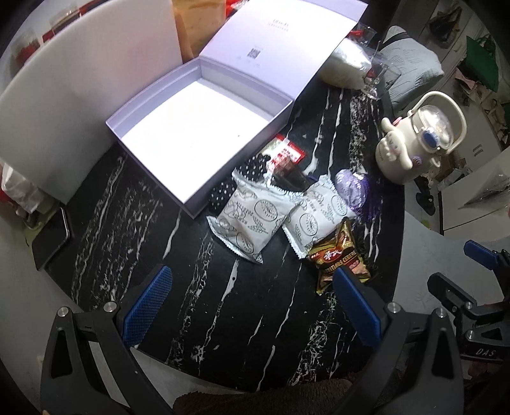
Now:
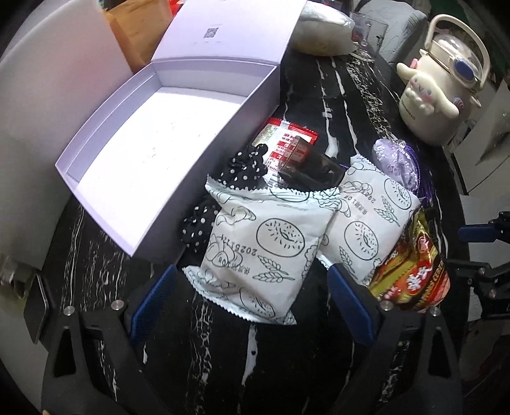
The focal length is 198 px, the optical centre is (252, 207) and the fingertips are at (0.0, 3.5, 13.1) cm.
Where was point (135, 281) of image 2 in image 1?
[165, 223]
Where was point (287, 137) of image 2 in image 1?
[285, 151]
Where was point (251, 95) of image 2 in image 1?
[272, 121]
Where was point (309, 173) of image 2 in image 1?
[290, 180]
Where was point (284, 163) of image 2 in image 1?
[277, 169]
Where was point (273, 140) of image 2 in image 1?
[275, 151]
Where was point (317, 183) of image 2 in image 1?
[293, 186]
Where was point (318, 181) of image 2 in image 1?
[294, 186]
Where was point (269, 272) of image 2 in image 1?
[256, 226]
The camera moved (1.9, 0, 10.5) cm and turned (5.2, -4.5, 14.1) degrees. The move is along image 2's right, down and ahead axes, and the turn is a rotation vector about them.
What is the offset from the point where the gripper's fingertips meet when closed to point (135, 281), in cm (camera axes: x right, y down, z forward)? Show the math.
Same point in image 1: (165, 223)
Lens distortion: too large to triangulate
Estimated depth ≈ 14.9 cm
Right of the camera ≈ -10.7 cm
Down from the camera ≈ 6.8 cm
Offset = (right, down, depth) − fingertips = (-10.7, 6.8, 14.9) − (0.0, 3.5, 13.1) = (-10.7, 3.3, 1.8) cm
Between the fingers? no
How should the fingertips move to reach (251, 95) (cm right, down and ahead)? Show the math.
Same point in image 1: (272, 121)
Lens distortion: too large to triangulate
Estimated depth ≈ 15.2 cm
Right of the camera ≈ -0.1 cm
Down from the camera ≈ -9.6 cm
Offset = (right, down, depth) − fingertips = (-0.1, -9.6, 15.2) − (0.0, 3.5, 13.1) = (-0.1, -13.1, 2.1) cm
Between the fingers? no
